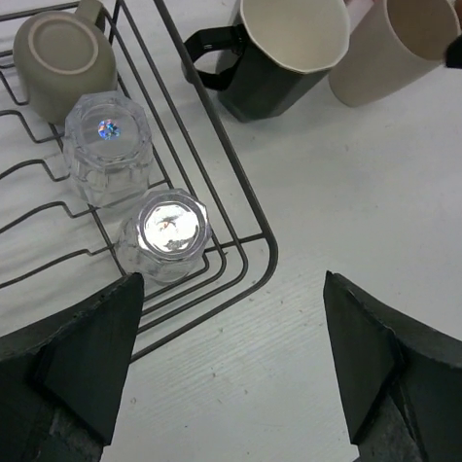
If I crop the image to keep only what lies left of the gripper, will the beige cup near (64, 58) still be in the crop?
Yes.
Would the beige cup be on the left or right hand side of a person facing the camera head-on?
Right.
